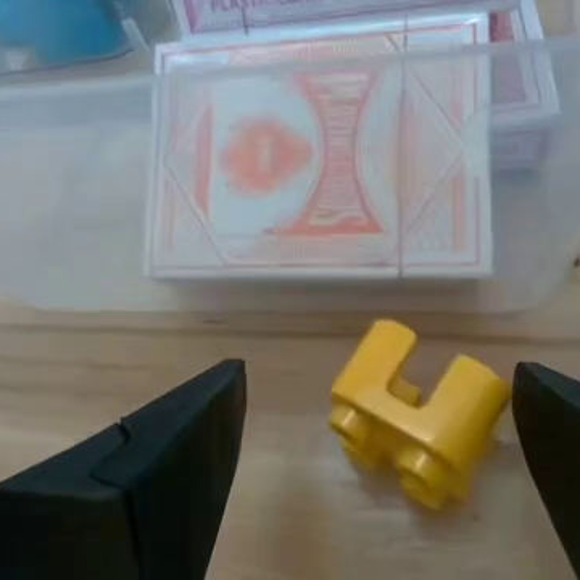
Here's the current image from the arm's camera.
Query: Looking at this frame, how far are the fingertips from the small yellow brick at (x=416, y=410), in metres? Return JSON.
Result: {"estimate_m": 0.013}
